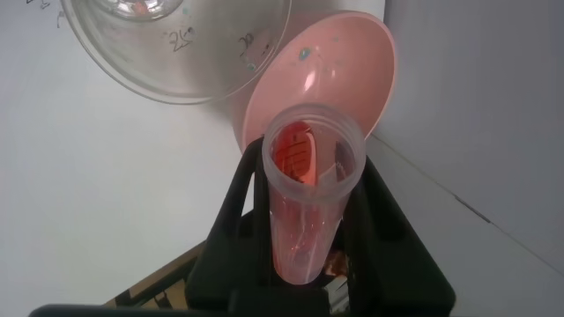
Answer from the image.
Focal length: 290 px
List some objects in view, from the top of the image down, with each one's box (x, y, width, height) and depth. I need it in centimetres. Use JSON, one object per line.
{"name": "clear glass bowl", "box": [62, 0, 230, 105], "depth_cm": 21.4}
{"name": "pink bowl", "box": [234, 11, 162, 140], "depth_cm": 26.6}

